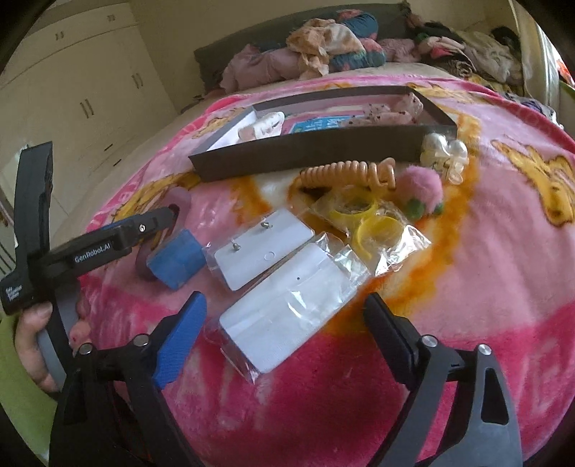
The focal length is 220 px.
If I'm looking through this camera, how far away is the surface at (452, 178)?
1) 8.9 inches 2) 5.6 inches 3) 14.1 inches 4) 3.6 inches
2
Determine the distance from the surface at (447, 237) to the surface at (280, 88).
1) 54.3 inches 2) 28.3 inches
2
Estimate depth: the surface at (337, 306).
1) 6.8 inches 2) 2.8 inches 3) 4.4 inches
3
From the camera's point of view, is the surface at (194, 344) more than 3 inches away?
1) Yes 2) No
1
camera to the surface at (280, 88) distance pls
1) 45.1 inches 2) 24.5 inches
2
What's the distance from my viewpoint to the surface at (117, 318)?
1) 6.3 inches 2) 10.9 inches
1
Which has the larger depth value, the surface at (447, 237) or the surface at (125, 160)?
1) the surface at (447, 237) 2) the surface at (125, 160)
2
